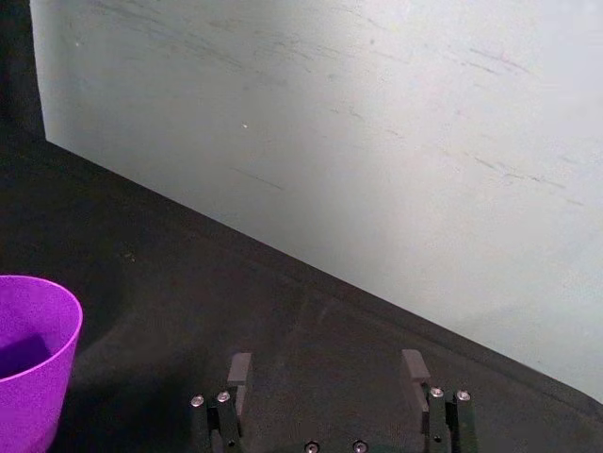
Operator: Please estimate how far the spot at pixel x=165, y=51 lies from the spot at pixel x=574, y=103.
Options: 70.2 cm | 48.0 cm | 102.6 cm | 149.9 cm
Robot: 70.2 cm
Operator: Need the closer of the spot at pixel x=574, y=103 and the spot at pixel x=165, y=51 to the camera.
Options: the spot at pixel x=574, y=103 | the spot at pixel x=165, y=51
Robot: the spot at pixel x=574, y=103
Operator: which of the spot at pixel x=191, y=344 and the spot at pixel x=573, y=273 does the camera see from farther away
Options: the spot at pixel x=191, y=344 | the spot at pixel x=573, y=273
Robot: the spot at pixel x=573, y=273
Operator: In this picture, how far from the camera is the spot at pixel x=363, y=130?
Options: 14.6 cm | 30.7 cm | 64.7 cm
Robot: 64.7 cm
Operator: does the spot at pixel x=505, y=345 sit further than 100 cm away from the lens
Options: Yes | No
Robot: No
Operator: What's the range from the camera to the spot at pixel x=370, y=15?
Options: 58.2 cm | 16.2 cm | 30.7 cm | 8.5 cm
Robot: 58.2 cm
